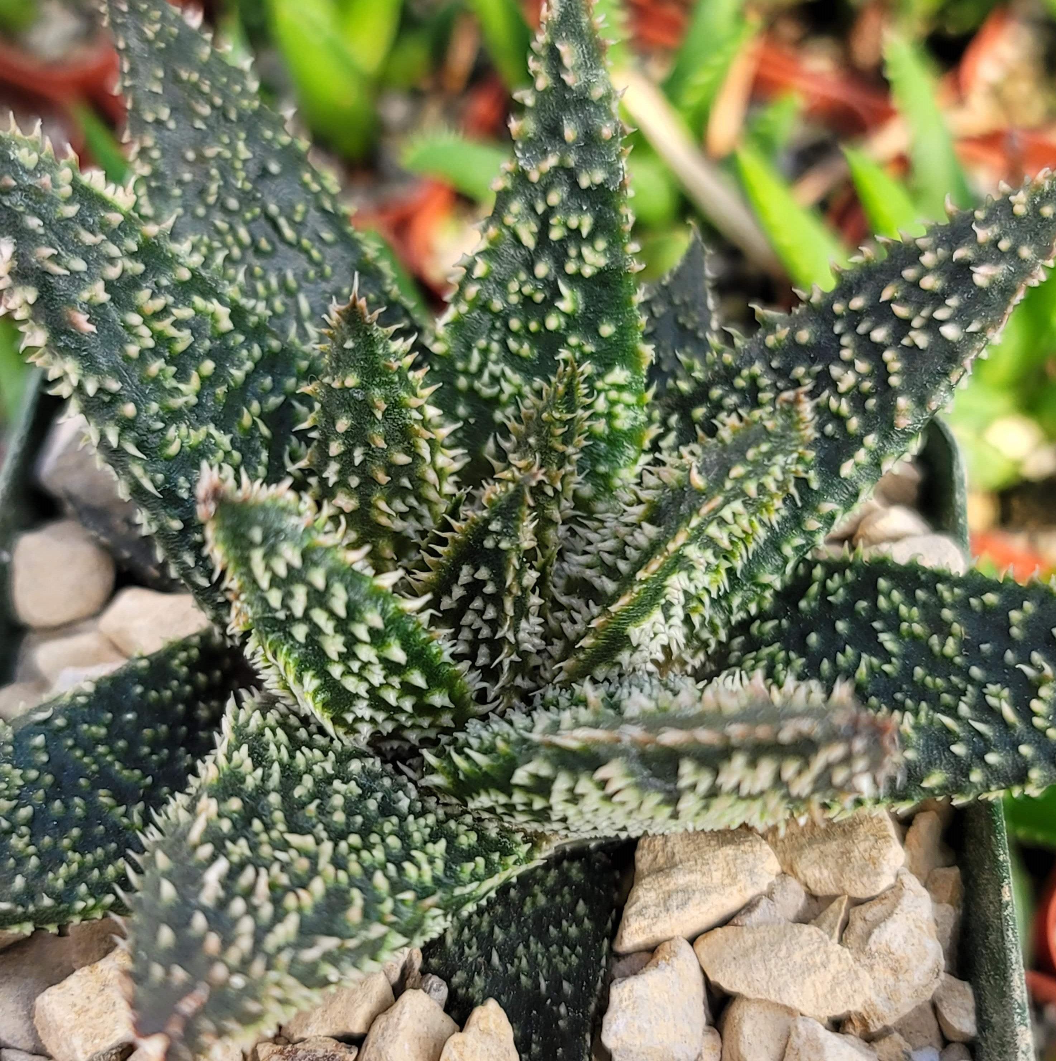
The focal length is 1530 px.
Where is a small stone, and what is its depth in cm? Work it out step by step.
Location: (784, 968)
Endpoints: (693, 944), (869, 991)
Apparent size = √((869 − 693)² + (991 − 944)²) = 182 px
Actual size ≈ 1.3 cm
Depth = focal length × actual size / apparent size = 1530 × 1.3 / 182 = 10.9 cm
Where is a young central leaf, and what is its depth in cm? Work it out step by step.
Location: (514, 543)
Endpoints: (488, 699), (568, 362)
Apparent size = √((568 − 488)² + (699 − 362)²) = 346 px
Actual size ≈ 2.3 cm
Depth = focal length × actual size / apparent size = 1530 × 2.3 / 346 = 10.2 cm
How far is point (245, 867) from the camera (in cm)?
8.9
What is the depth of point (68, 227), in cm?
9.7
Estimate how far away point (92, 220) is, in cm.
9.8
